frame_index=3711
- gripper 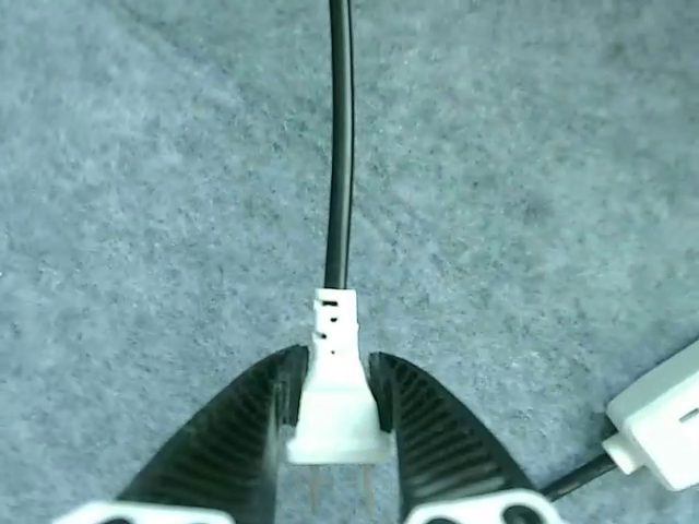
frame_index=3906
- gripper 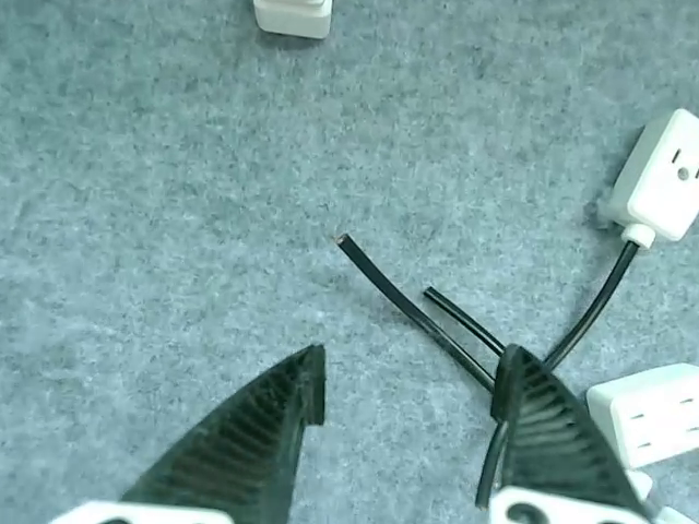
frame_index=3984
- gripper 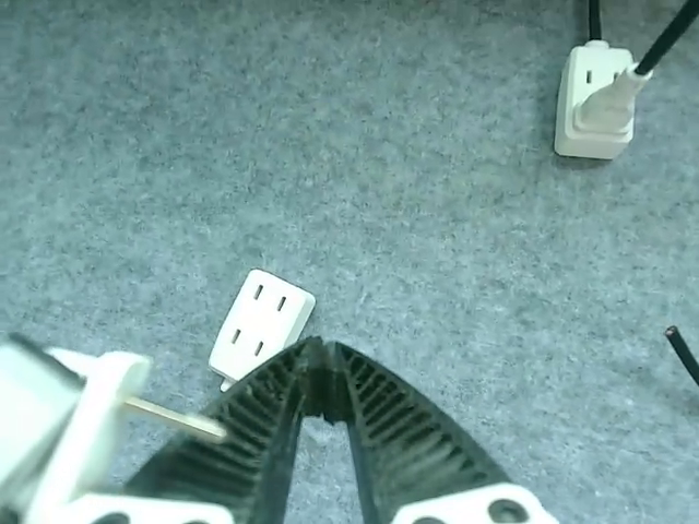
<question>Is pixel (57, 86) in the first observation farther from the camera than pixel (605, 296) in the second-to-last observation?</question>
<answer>no</answer>
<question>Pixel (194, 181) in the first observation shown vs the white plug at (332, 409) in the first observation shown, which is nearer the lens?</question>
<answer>white plug at (332, 409) in the first observation shown</answer>
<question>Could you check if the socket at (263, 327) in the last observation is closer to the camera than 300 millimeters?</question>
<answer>yes</answer>
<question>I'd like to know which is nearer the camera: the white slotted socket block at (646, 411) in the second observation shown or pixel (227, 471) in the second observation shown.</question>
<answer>pixel (227, 471) in the second observation shown</answer>
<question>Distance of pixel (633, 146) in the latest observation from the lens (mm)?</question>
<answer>242</answer>
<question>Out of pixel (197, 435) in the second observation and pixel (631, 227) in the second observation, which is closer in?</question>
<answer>pixel (197, 435) in the second observation</answer>
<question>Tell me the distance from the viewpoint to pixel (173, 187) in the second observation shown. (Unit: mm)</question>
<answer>194</answer>
